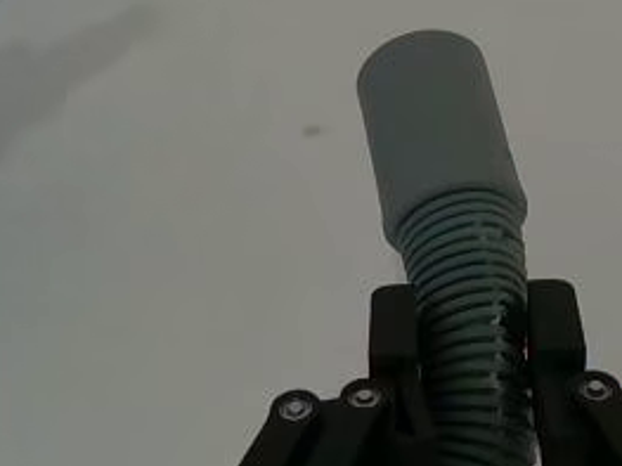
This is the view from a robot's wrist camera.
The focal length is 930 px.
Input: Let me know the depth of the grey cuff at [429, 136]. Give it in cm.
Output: 17.9 cm
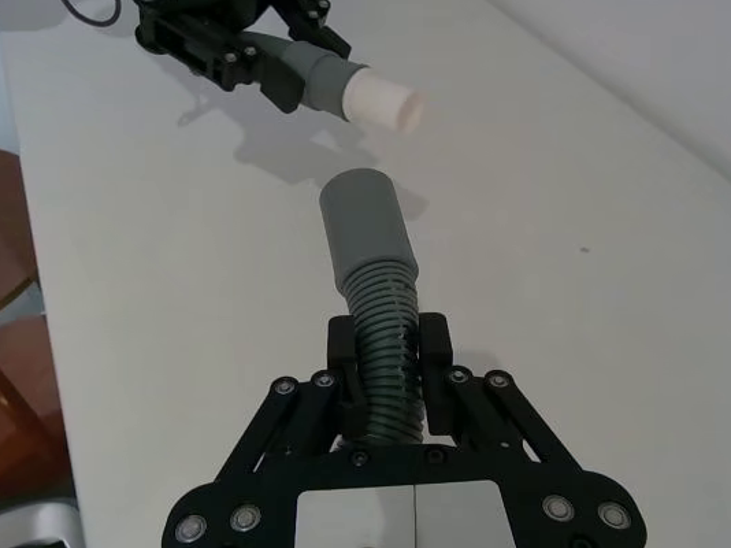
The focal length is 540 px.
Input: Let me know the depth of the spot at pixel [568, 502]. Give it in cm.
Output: 10.6 cm
